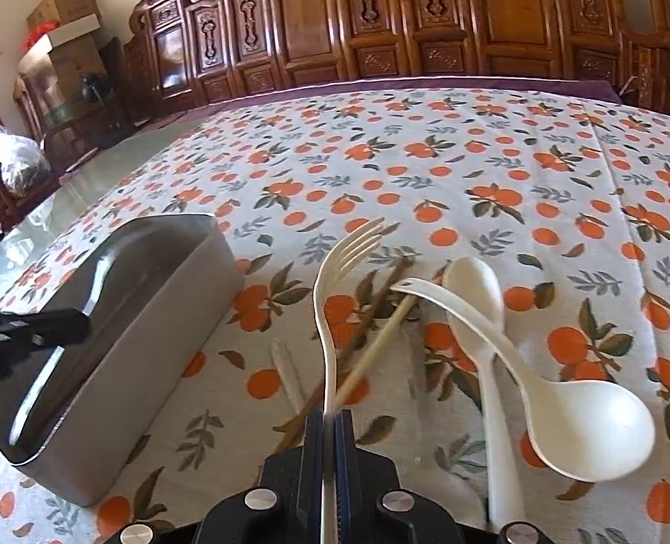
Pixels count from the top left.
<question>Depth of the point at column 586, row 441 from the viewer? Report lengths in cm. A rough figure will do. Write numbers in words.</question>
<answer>Thirteen centimetres.</answer>
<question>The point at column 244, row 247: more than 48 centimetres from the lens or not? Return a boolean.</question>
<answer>False</answer>
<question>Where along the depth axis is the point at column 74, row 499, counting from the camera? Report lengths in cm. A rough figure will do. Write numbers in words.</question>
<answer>Sixteen centimetres.</answer>
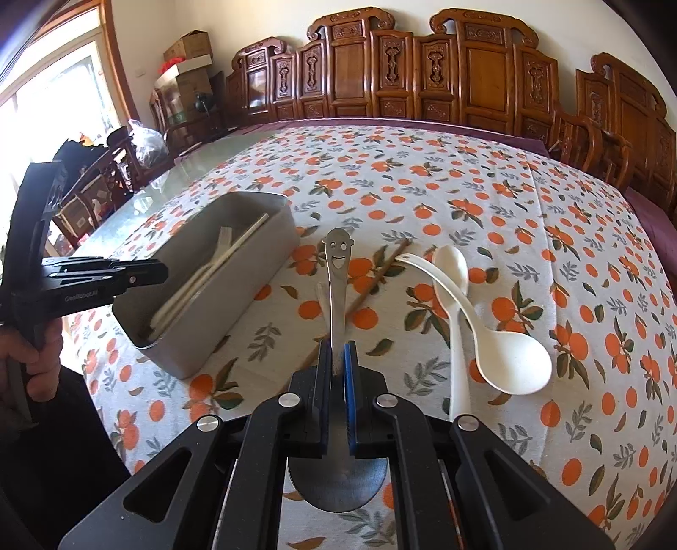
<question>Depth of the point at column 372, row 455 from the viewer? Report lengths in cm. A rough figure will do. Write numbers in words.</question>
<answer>Seven centimetres.</answer>
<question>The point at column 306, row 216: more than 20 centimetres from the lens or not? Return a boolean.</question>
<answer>True</answer>
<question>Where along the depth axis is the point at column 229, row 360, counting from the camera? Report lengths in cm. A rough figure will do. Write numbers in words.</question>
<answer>Twenty centimetres.</answer>
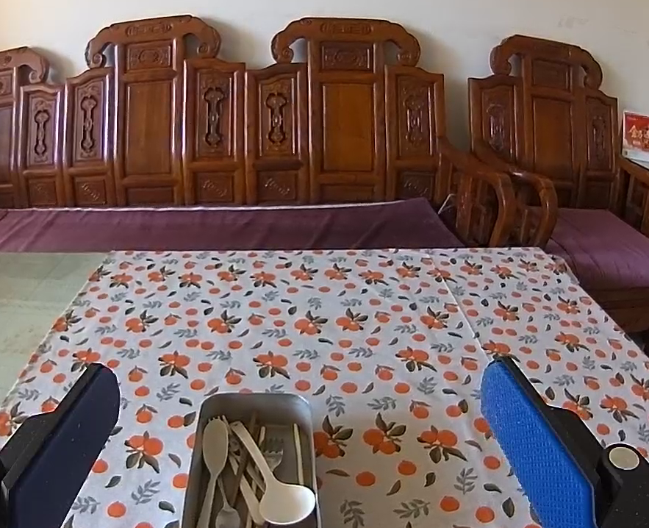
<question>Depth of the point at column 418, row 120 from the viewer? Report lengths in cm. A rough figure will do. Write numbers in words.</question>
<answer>One hundred fifty-two centimetres.</answer>
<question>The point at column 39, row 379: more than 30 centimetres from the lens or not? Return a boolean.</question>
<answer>True</answer>
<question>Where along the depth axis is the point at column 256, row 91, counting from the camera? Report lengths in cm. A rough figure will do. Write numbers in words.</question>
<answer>One hundred forty-seven centimetres.</answer>
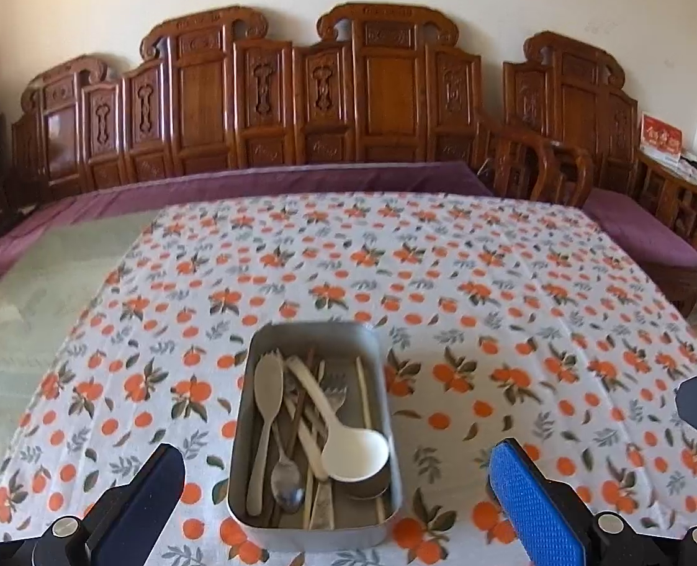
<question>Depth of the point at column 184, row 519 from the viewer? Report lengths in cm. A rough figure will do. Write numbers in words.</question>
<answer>Twenty-five centimetres.</answer>
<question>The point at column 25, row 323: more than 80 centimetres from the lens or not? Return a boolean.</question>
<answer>False</answer>
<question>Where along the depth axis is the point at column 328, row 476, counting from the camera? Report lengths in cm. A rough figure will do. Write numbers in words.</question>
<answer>Twenty-eight centimetres.</answer>
